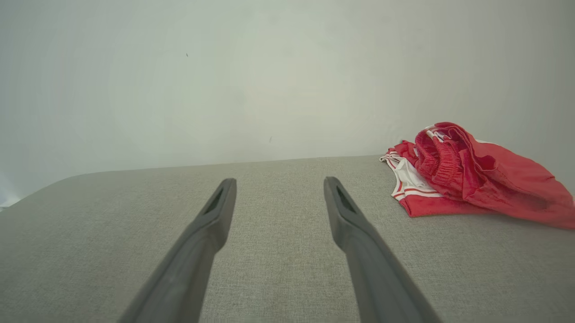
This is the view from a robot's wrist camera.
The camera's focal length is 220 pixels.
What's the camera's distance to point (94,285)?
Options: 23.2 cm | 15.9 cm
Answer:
23.2 cm
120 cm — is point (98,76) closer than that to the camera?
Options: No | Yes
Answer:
Yes
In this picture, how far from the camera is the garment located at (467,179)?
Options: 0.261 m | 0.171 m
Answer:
0.261 m
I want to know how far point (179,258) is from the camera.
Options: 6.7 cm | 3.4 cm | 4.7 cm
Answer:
6.7 cm
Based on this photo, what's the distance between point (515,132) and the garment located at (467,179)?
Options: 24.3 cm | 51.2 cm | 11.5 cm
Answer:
51.2 cm
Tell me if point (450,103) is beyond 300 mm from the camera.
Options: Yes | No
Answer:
Yes
